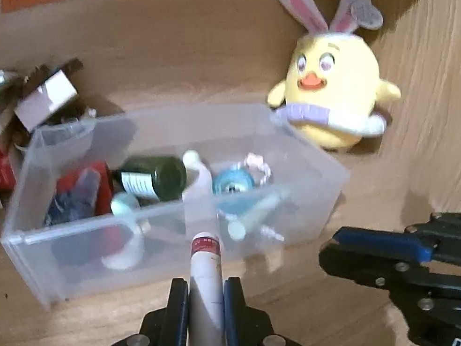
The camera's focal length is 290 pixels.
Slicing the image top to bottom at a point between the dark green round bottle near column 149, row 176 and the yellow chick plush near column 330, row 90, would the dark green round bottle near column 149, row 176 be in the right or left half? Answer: left
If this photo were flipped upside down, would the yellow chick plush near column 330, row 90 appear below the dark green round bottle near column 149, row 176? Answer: yes
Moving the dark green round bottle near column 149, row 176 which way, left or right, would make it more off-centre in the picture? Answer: left
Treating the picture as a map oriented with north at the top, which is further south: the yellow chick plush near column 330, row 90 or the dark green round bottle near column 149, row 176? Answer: the dark green round bottle
